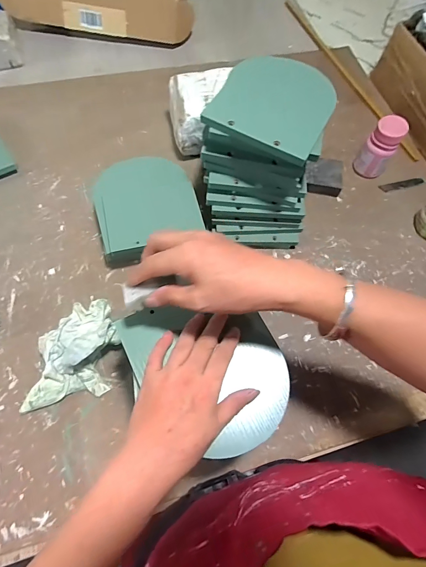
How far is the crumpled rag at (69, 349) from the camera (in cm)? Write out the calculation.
Edges: (106, 300), (20, 412)
Real size ≈ 19.2 cm
Size in the image = √((106 - 20)² + (412 - 300)²) = 141 px
Focal length ≈ 320 px
Depth = focal length · real size / size in the image = 320 · 19.2 / 141 = 43.6 cm
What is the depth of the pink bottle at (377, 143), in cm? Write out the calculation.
Edges: (400, 116), (361, 177)
Real size ≈ 13.4 cm
Size in the image = √((400 - 361)² + (177 - 116)²) = 72 px
Depth = focal length · real size / size in the image = 320 · 13.4 / 72 = 59.6 cm
